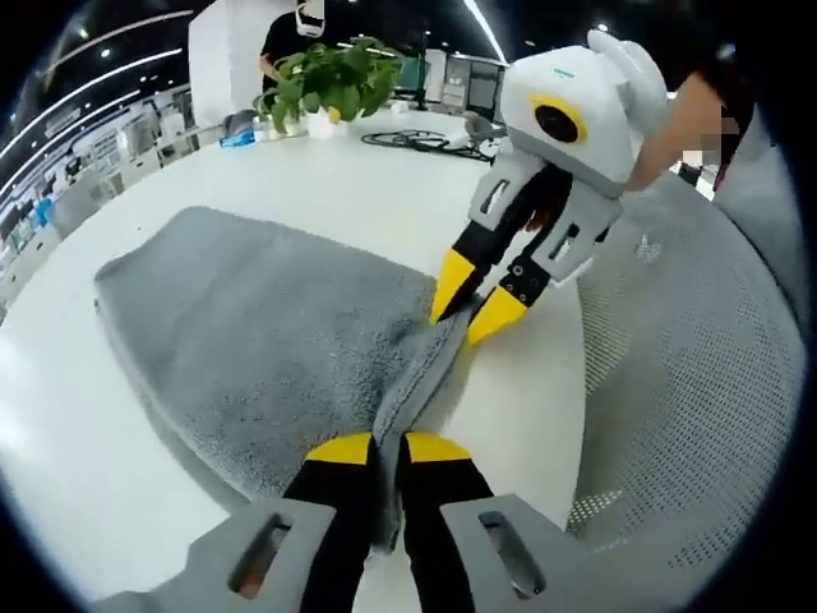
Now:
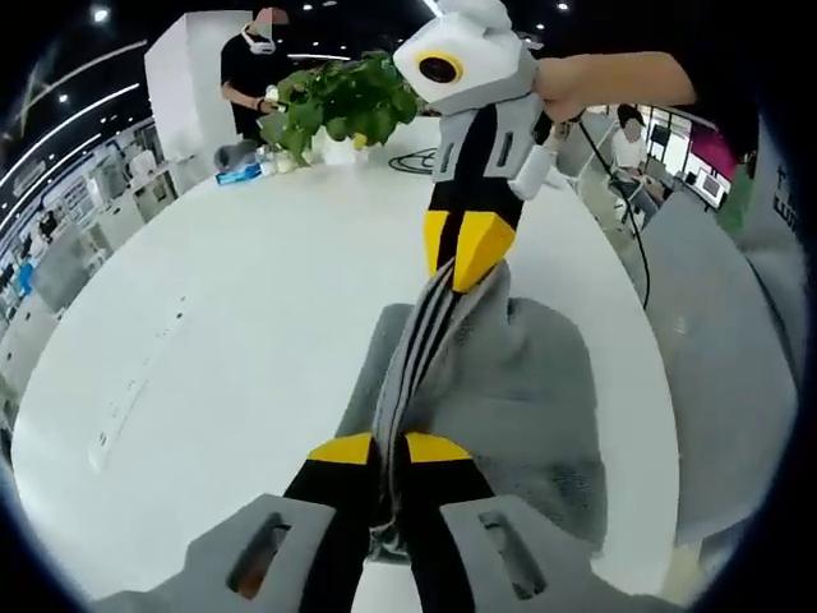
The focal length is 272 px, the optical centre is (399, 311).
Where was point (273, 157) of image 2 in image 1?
[266, 126]
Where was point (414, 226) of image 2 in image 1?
[334, 177]
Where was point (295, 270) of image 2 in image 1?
[224, 202]
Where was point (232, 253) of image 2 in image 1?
[195, 192]
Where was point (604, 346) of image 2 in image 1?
hidden
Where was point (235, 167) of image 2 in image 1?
[235, 133]
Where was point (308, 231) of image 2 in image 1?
[252, 179]
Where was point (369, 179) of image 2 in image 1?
[332, 147]
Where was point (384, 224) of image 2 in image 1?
[312, 175]
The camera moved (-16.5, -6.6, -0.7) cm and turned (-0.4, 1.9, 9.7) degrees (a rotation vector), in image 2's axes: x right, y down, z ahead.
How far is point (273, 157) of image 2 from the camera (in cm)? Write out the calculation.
Same point in image 1: (266, 126)
Lens distortion: too large to triangulate
Depth ≈ 56.7 cm
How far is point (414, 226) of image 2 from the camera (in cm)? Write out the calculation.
Same point in image 1: (334, 177)
Lens distortion: too large to triangulate
Depth ≈ 37.2 cm
